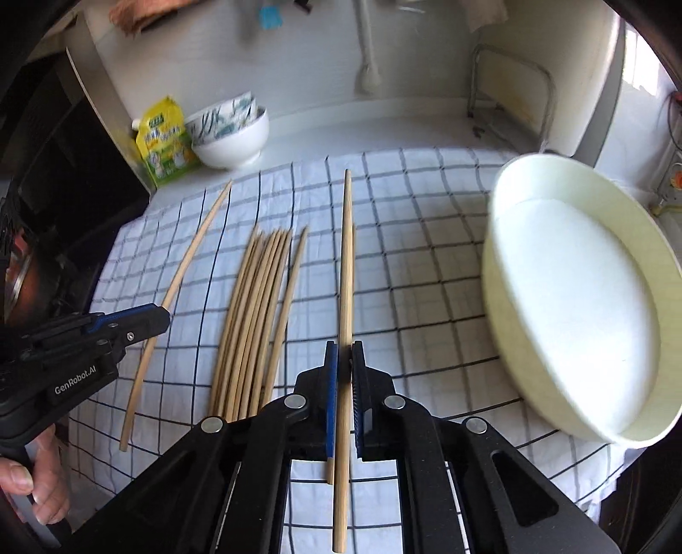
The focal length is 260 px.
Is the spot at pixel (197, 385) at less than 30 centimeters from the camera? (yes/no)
Yes.
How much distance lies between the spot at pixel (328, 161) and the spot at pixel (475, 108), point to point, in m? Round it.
I get 0.34 meters.
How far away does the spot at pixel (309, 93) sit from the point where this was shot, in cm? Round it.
Its depth is about 37 centimeters.
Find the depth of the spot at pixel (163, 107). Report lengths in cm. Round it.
It's 32 centimeters away.
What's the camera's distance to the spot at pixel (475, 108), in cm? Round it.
I'd say 37 centimeters.
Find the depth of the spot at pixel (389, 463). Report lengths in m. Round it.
Maybe 0.16 meters.
